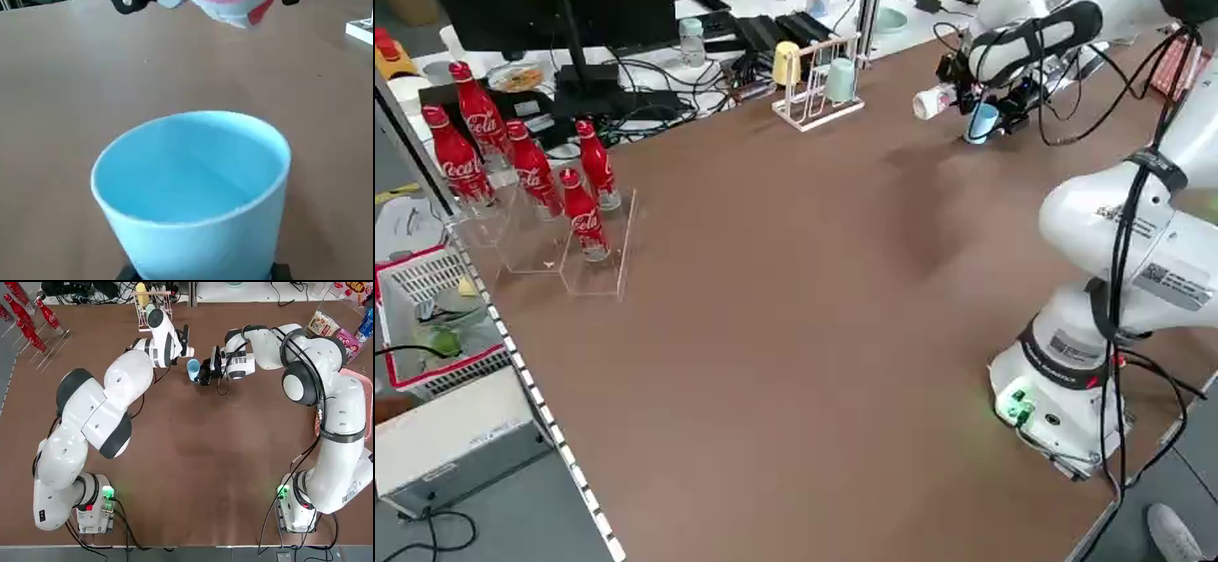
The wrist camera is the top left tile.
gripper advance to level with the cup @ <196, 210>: 1in.
